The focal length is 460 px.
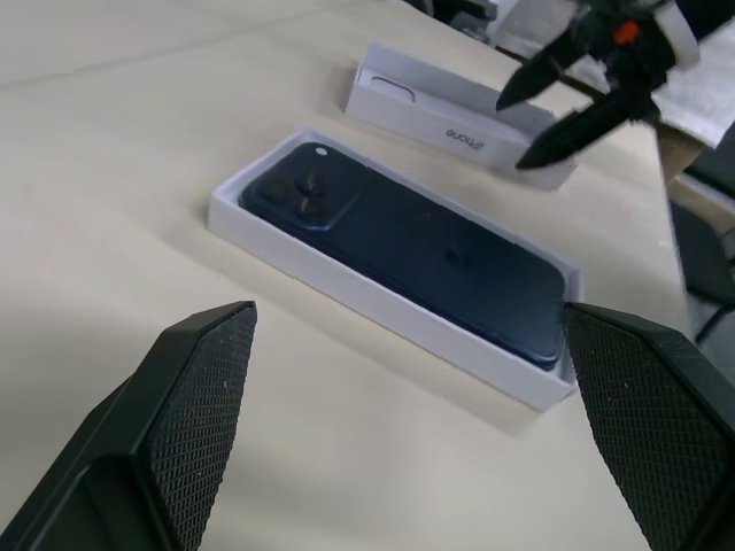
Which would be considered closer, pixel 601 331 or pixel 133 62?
pixel 601 331

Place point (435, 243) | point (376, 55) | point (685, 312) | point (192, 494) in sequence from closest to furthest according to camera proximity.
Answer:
point (192, 494) < point (435, 243) < point (685, 312) < point (376, 55)

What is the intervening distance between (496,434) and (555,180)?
228 mm

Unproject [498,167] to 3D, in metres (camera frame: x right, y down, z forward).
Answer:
(0.098, -0.084, 0.334)

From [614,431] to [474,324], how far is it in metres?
0.11

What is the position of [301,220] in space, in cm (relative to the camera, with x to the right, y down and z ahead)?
(-2.8, -2.5, 19.5)

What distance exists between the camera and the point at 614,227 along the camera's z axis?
338 millimetres

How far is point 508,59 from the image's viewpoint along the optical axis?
0.63 meters

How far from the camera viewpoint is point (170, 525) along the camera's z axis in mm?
62

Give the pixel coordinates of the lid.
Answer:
[454,117]

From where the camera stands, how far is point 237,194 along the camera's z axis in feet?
0.67

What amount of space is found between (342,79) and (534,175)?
0.537 feet

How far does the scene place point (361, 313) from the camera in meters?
0.19

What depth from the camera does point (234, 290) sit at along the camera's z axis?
0.18 m

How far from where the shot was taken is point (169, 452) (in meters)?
0.06

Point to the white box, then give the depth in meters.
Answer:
[308, 256], 0.187 meters

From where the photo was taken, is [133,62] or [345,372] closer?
[345,372]

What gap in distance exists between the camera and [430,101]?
0.37 meters
